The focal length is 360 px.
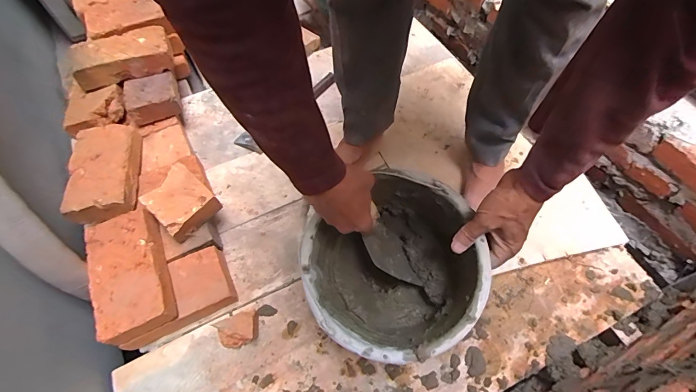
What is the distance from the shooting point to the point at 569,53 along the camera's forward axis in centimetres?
47.3

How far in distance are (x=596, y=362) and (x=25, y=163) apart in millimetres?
1309

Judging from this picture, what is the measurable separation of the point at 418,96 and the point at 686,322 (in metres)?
0.625

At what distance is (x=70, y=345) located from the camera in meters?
0.552

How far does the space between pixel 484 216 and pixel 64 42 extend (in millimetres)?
1210

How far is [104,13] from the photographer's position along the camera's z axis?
805mm

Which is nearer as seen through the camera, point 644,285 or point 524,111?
point 524,111

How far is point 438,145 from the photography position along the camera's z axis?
0.793 metres

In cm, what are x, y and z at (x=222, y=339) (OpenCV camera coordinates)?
(-19.9, 22.8, 57.7)

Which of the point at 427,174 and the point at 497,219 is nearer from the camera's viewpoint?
the point at 497,219

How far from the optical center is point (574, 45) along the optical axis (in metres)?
0.466

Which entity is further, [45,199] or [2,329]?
[45,199]

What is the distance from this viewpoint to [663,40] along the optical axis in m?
0.243

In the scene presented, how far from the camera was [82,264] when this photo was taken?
1.816 ft

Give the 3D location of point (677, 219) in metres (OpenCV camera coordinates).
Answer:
(0.593, 0.042, 0.652)

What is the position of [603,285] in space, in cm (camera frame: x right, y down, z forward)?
(44.8, 15.7, 63.6)

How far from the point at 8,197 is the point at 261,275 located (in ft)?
1.204

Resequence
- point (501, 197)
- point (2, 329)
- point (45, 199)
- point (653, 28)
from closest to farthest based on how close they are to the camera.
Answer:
point (653, 28) < point (501, 197) < point (2, 329) < point (45, 199)

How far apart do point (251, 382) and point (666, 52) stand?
0.627 meters

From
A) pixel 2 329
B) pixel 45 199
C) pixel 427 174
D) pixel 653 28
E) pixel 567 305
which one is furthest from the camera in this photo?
pixel 45 199

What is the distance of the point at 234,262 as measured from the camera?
0.668 metres

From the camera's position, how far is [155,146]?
745 millimetres

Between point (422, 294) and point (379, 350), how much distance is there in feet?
0.561
